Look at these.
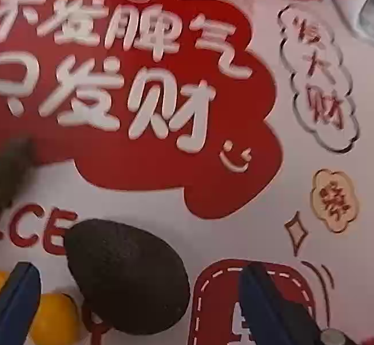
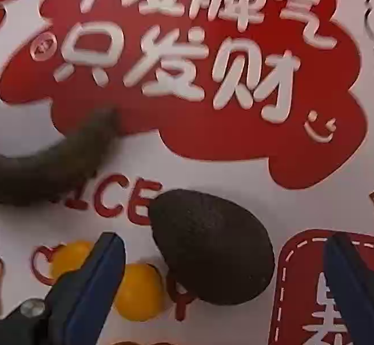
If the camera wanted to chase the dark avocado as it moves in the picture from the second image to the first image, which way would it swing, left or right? Left.
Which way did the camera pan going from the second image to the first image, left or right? Right.
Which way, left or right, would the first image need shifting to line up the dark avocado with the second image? Right.
